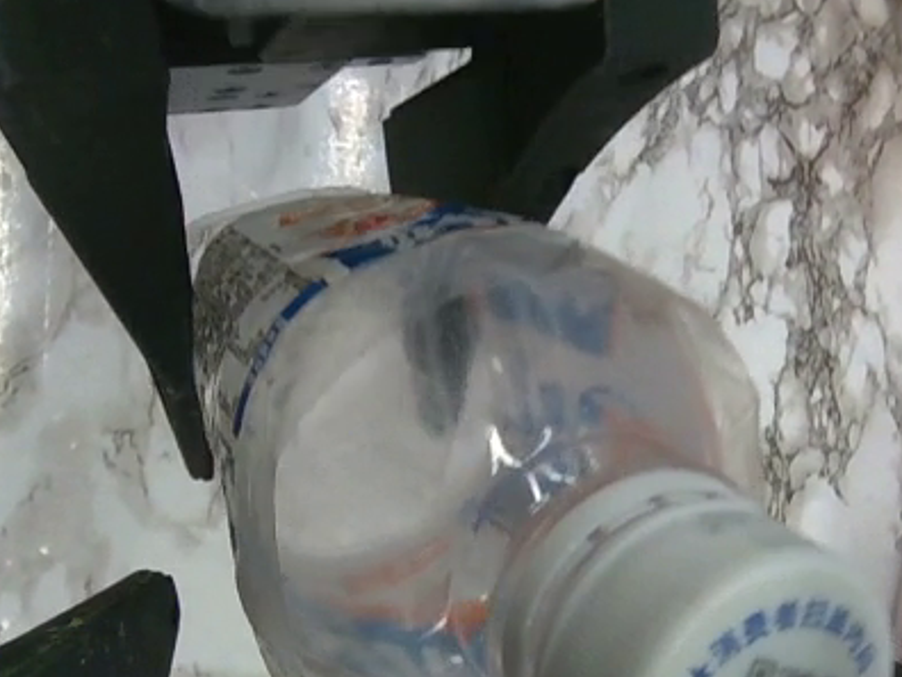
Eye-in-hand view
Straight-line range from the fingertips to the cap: 3 inches.
